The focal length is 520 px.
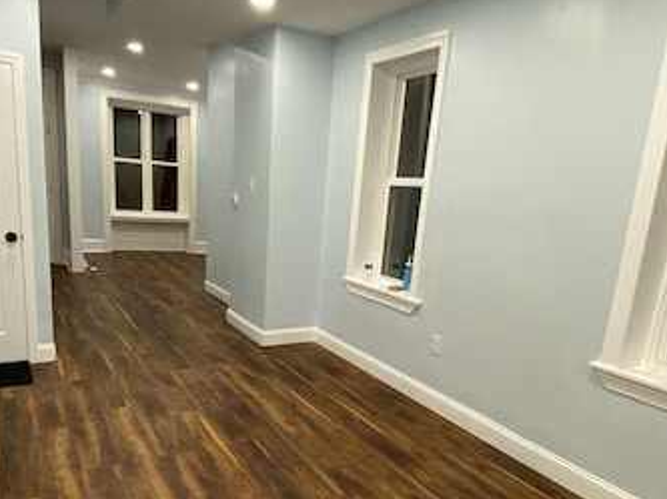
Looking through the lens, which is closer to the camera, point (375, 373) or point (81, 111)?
point (375, 373)

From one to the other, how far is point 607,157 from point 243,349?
9.66 feet

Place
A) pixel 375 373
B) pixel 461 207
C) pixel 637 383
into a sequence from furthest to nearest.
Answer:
pixel 375 373, pixel 461 207, pixel 637 383

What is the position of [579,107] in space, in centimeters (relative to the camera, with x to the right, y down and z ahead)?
(114, -64, 258)

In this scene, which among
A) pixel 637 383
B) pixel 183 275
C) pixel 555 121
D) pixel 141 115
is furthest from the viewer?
pixel 141 115

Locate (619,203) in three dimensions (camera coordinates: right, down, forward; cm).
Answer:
(125, -18, 239)

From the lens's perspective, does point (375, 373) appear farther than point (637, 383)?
Yes

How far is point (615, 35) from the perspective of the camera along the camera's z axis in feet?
8.08

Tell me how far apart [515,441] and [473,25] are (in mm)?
2337

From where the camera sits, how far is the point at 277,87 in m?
4.23

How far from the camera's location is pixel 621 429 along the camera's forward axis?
231 centimetres

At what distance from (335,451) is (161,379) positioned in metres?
1.45

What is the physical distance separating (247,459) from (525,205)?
1.93 m

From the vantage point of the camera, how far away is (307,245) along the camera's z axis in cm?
449

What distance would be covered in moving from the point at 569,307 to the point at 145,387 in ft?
8.45

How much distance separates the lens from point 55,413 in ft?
9.38

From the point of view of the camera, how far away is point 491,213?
2992 mm

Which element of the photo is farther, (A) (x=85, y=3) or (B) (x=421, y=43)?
(A) (x=85, y=3)

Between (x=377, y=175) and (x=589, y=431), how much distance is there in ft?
7.97

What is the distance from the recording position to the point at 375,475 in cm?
247

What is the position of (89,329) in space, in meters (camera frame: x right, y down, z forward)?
(-2.16, 0.73, 4.49)

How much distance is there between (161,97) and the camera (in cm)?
843

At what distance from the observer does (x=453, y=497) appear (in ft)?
7.66
